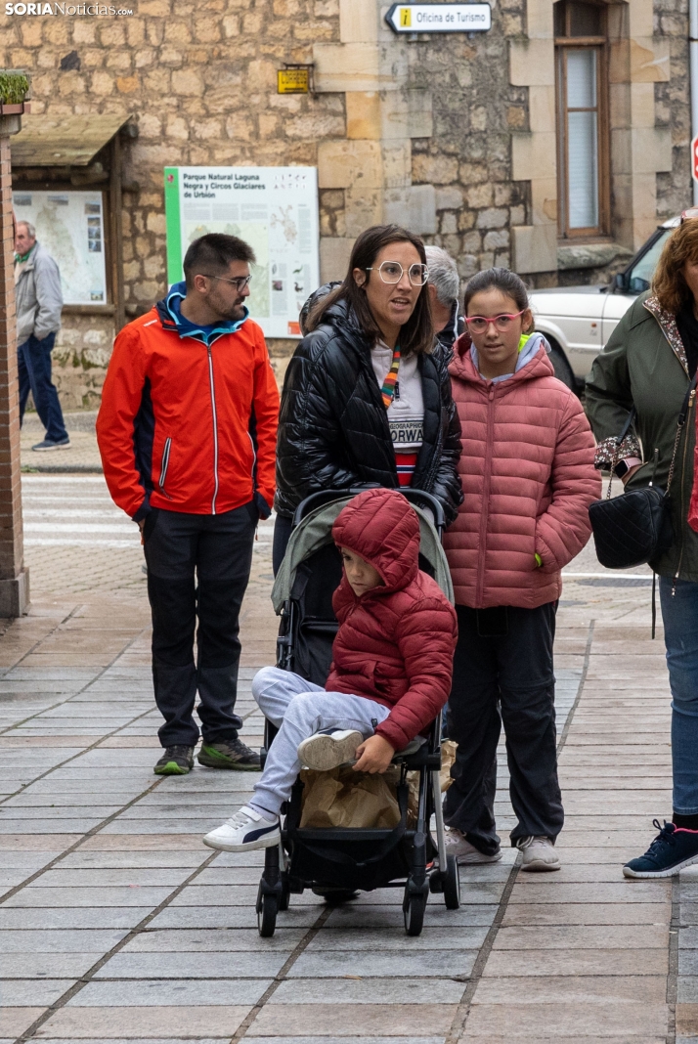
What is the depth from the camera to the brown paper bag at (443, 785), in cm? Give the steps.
Opposite edges: (454, 741), (409, 827)
True size across the view ≈ 28.7 cm
Size in pixels = sqrt((454 - 409)^2 + (827 - 741)^2) = 97 px
Focal length ≈ 2810 px
Depth = focal length * true size / size in pixels = 2810 * 28.7 / 97 = 831.4 cm
